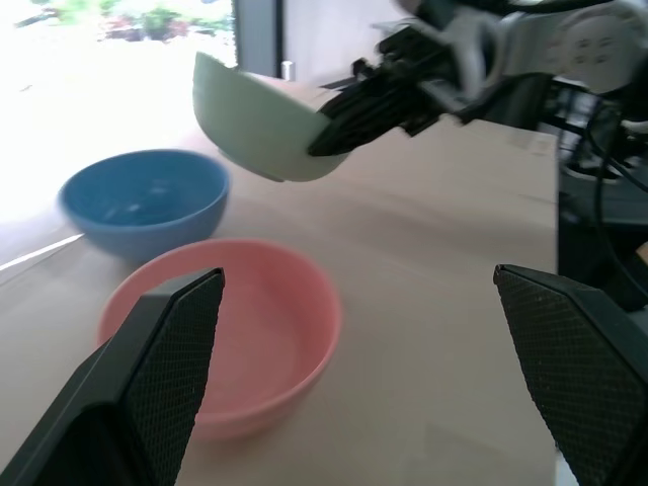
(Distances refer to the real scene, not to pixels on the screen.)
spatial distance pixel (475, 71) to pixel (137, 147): 0.413m.
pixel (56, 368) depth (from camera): 0.248m.
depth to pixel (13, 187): 0.411m.
